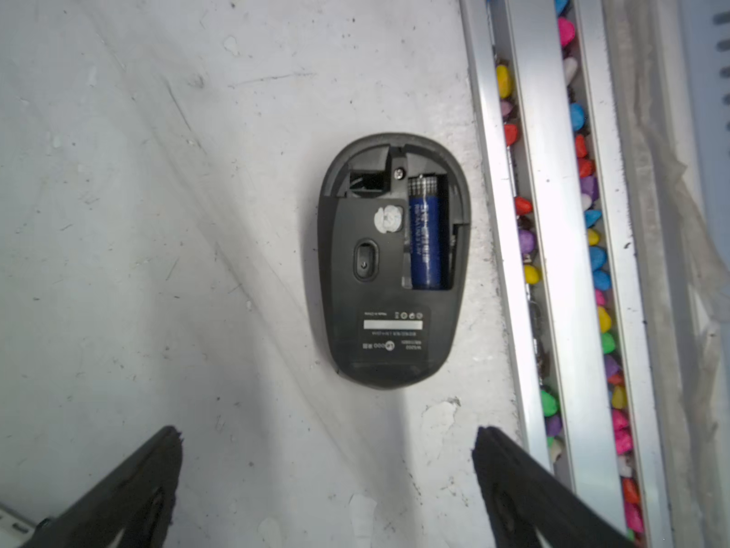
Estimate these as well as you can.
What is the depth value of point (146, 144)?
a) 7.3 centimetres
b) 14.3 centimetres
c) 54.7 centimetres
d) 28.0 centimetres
b
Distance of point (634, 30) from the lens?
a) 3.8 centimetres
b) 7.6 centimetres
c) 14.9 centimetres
c
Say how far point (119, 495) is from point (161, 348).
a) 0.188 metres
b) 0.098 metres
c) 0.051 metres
b
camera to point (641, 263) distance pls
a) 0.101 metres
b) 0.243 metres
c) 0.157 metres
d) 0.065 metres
c
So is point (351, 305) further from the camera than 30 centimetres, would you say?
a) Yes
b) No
b
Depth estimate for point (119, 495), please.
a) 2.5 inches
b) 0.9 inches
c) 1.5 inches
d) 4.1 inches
a
